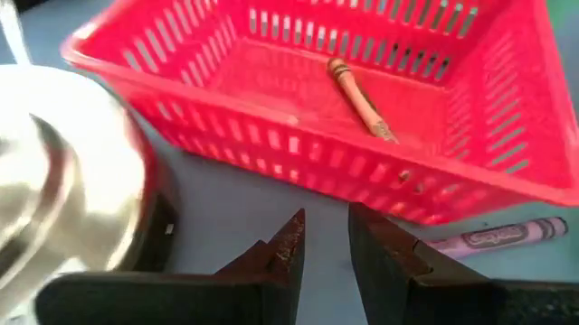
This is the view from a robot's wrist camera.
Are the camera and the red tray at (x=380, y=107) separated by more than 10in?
nope

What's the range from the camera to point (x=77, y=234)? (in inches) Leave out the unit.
3.2

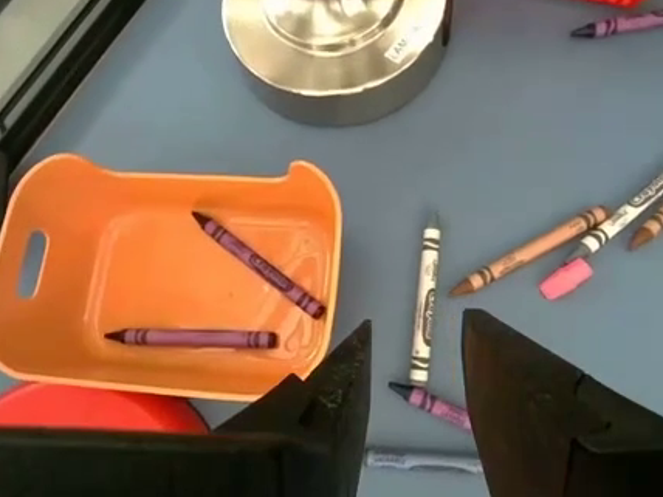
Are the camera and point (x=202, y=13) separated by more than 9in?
yep

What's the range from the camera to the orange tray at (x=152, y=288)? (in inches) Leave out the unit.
11.0

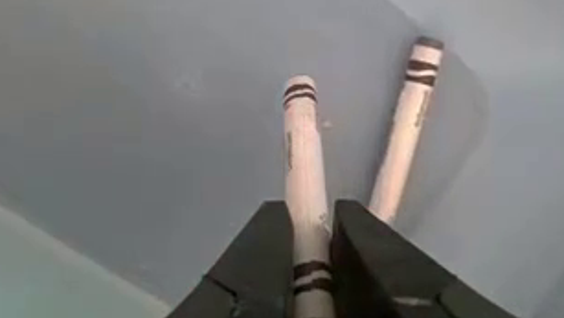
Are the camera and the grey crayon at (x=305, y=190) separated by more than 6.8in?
nope

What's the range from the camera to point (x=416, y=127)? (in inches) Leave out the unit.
6.9

